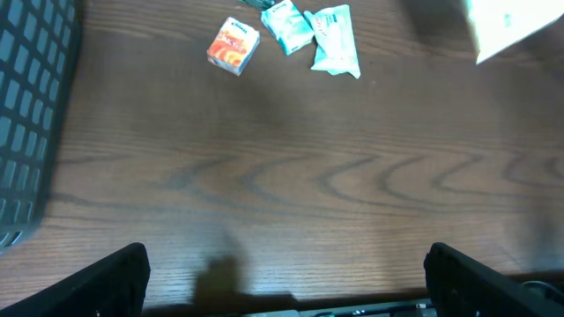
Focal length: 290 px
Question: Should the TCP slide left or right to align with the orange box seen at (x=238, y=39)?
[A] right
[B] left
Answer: B

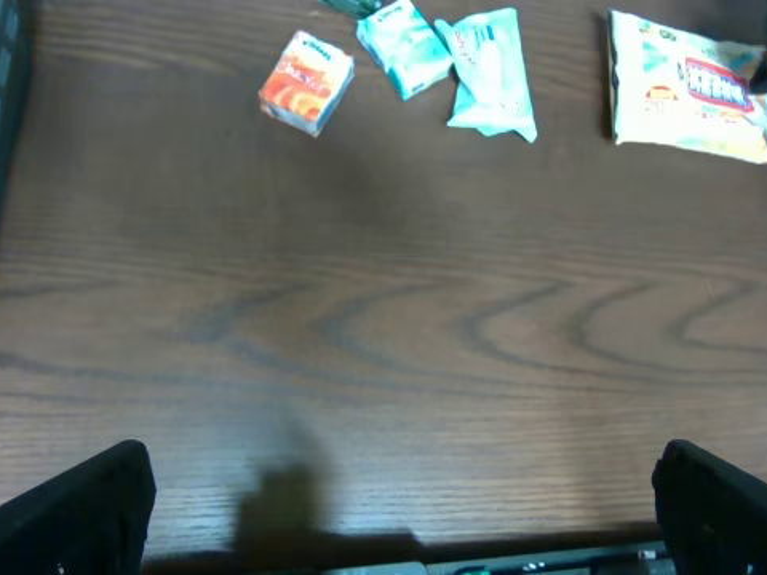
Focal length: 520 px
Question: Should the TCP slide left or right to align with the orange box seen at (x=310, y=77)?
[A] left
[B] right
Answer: A

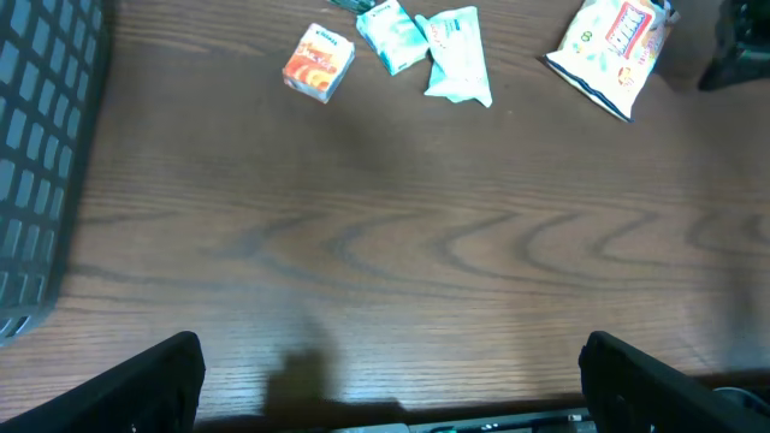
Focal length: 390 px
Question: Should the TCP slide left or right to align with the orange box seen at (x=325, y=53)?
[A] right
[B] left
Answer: B

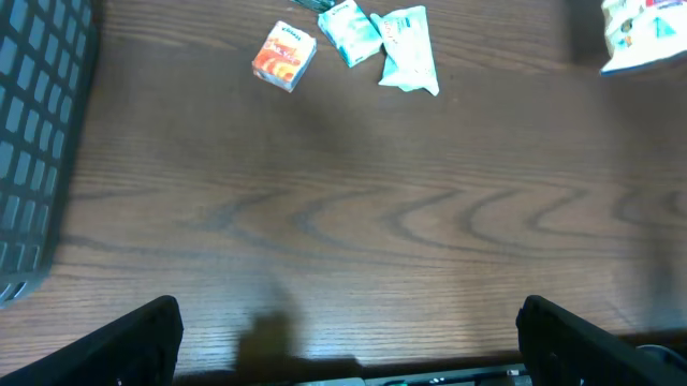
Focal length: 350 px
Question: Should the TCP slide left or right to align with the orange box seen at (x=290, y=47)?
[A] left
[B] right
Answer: A

